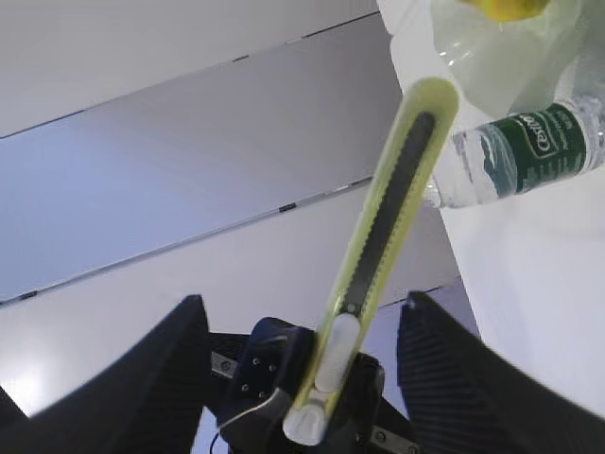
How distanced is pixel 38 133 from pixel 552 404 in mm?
1544

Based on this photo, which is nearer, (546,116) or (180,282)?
(546,116)

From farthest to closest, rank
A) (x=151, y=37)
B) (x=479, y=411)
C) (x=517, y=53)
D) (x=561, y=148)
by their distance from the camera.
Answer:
(x=151, y=37) > (x=517, y=53) > (x=561, y=148) > (x=479, y=411)

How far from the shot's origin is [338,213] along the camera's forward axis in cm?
144.9

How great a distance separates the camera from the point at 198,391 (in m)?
0.108

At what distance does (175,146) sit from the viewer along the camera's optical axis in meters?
1.399

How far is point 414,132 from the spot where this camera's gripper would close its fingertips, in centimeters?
6.2

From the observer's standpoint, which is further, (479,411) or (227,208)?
(227,208)

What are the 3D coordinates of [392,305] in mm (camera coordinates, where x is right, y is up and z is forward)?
(282, -308, 1477)

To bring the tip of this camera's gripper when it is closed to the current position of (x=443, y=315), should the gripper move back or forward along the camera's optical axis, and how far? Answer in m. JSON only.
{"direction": "back", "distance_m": 0.019}

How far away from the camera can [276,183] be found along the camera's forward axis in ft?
4.697

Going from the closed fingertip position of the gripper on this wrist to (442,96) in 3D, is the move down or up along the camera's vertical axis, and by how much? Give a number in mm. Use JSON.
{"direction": "up", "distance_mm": 58}

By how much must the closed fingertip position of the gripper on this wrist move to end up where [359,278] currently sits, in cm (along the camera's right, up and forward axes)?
(2.0, 0.2, 3.6)

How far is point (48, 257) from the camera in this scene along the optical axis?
4.497ft

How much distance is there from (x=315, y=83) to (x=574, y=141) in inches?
45.47

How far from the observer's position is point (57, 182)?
1368 mm

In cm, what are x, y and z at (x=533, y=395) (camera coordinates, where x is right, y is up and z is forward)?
(3.6, -2.9, 7.3)

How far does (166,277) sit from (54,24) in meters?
0.777

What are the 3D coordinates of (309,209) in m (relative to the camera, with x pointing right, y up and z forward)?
(0.017, -0.001, 1.441)

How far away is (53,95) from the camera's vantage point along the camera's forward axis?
1.347 m

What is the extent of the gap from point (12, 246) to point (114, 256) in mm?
287

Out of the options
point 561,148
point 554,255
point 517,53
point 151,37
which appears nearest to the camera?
point 561,148

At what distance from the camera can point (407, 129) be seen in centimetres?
14.0

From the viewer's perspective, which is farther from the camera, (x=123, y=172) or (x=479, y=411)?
(x=123, y=172)

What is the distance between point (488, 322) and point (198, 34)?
110.1 cm

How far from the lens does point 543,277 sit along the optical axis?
536 mm

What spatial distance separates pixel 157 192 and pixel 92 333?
18.21 inches
